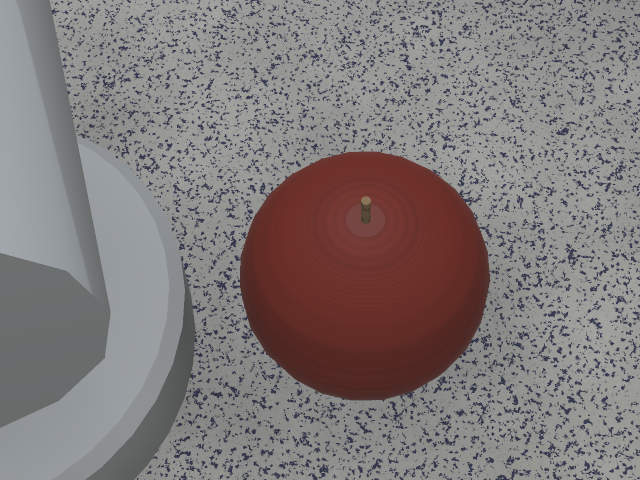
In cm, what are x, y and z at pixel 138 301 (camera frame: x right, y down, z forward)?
(-5.1, 1.7, 34.3)

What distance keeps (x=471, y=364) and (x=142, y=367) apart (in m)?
0.101

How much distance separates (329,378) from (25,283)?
0.114 meters

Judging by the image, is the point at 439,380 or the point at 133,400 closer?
the point at 133,400

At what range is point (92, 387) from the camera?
0.332 m

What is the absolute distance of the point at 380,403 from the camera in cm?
36.5

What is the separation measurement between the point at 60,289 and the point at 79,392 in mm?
97

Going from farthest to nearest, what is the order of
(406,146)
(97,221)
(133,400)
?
(406,146), (97,221), (133,400)

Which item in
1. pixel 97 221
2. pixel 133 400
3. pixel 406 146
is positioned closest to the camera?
pixel 133 400

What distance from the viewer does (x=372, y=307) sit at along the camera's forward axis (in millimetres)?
314

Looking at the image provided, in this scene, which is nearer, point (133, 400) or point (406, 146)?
point (133, 400)

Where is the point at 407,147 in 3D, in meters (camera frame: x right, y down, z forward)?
(0.029, -0.031, 0.407)

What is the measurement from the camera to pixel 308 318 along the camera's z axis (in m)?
0.318

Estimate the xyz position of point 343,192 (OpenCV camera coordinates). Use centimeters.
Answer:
(0.6, -1.3, 32.5)

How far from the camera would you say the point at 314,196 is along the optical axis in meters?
0.326

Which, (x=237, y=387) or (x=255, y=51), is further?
(x=255, y=51)

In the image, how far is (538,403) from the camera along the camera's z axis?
1.192ft

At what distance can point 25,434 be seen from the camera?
12.82 inches

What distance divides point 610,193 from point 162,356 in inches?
6.23

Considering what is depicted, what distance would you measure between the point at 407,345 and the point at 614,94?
0.145 meters

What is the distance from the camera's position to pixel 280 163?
0.405m

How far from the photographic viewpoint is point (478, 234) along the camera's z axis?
1.102 feet

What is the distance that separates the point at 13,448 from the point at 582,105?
8.57 inches
